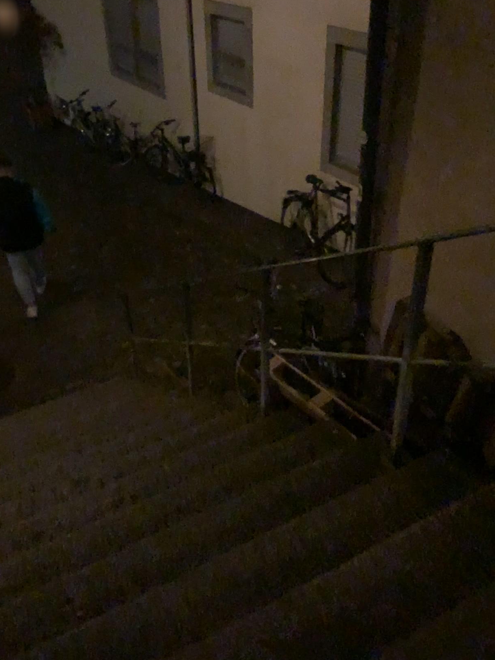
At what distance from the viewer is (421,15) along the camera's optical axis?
341 centimetres

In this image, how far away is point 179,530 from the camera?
2261mm

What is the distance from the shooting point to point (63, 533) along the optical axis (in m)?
2.61

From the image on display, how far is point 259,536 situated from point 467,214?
228cm

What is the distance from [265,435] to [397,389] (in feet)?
3.40

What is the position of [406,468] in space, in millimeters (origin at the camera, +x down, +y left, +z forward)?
(471, -539, 2223)

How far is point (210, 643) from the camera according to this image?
5.00ft

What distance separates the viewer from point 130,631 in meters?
1.74

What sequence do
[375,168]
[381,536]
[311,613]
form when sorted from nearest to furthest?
[311,613] → [381,536] → [375,168]

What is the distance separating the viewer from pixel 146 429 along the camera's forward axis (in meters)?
3.80

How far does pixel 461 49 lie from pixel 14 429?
12.1ft

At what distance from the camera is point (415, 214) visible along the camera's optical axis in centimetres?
388

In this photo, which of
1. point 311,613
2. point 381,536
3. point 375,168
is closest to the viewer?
point 311,613

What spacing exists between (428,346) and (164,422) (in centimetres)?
168

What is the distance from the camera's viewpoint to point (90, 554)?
2.37 meters

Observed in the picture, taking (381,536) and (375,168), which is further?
(375,168)

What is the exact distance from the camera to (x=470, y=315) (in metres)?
3.78

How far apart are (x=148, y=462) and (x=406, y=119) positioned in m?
2.36

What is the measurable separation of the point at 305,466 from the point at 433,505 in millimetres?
593

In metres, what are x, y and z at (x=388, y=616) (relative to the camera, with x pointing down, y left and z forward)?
(0.67, -0.33, 1.54)

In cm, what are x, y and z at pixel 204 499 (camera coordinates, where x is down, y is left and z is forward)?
(65, 17, 251)
